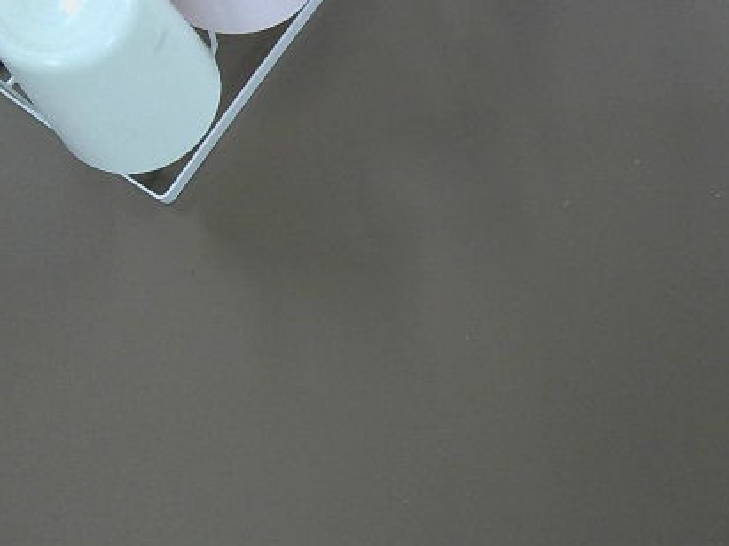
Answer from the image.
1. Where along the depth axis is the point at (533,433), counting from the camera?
Estimated at 17.0 inches.
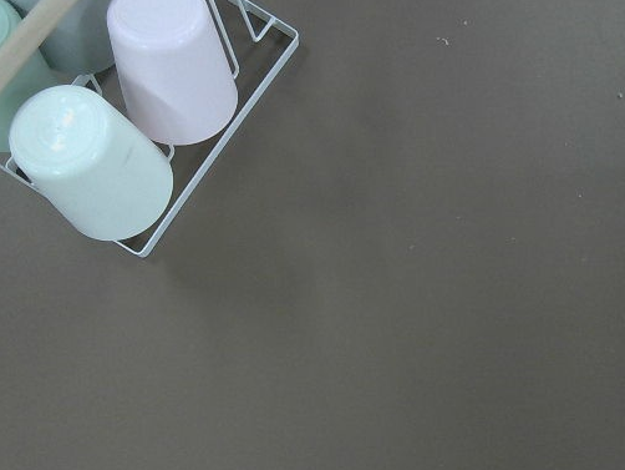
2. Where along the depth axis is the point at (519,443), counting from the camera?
Estimated at 17.2 inches.
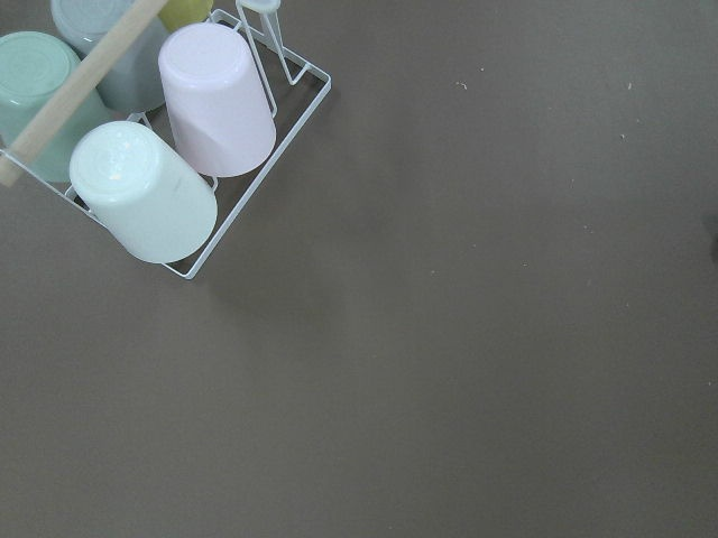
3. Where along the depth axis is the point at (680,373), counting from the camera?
Estimated at 18.1 inches.
